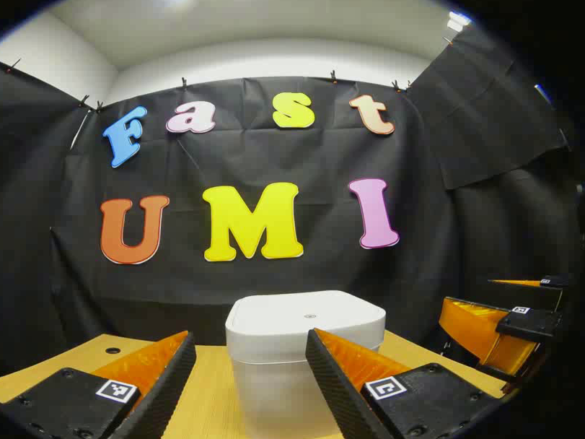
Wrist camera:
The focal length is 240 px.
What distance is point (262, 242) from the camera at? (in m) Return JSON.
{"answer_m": 0.822}
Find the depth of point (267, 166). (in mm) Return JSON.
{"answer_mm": 906}
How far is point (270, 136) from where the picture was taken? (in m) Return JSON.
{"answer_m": 0.941}
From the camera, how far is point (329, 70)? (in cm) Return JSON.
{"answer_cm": 114.9}
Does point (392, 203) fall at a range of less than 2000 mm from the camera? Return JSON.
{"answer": true}
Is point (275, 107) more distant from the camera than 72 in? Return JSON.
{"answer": false}
